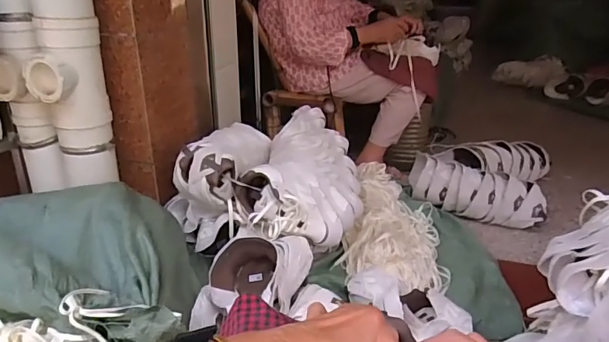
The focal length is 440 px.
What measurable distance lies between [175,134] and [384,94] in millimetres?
680

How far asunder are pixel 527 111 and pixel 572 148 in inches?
13.77

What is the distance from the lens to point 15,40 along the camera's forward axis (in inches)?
34.83

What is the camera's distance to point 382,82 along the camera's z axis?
1.404 m

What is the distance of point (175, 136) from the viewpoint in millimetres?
1150

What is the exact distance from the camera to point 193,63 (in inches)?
46.66

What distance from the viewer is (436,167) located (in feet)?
4.285

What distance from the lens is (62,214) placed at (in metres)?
0.877

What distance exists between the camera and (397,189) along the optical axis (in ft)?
4.407

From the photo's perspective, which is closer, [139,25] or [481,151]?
[139,25]

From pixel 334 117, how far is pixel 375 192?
337 millimetres

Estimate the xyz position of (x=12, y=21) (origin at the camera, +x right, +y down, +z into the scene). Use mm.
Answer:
(-588, -301, 878)

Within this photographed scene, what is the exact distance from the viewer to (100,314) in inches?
24.43

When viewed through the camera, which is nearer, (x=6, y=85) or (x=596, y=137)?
(x=6, y=85)

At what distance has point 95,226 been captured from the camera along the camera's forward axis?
86.0 centimetres

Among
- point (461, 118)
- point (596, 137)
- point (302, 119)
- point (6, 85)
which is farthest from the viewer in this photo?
point (461, 118)

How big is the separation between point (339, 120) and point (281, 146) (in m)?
0.408

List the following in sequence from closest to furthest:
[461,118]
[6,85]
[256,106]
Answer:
[6,85] → [256,106] → [461,118]

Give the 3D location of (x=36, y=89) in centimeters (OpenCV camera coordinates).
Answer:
(-52.9, -16.1, 86.3)

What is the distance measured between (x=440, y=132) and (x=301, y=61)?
0.794 meters

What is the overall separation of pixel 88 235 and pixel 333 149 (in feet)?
1.997

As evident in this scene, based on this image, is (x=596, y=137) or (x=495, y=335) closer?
(x=495, y=335)

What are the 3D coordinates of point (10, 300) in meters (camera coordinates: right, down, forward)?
(-0.460, 0.202, 0.682)
